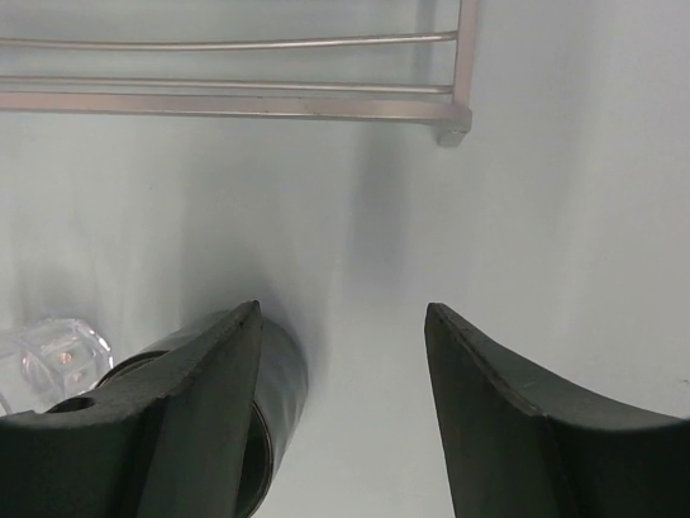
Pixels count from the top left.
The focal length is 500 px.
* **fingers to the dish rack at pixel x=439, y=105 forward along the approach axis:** 2.8 in
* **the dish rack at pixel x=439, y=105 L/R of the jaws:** right
